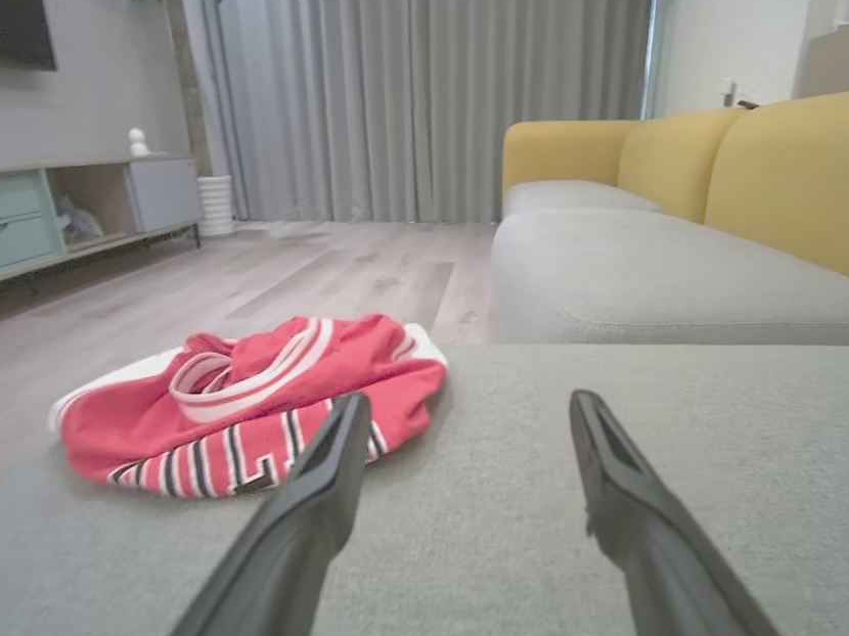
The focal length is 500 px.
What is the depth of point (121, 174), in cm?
223.4
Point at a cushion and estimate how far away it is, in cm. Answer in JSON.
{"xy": [610, 275], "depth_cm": 78.6}
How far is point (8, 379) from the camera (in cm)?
126.5
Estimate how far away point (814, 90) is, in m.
1.548
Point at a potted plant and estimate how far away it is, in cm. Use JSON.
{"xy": [214, 209], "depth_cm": 304.2}
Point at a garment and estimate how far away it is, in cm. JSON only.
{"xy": [191, 425], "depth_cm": 30.9}
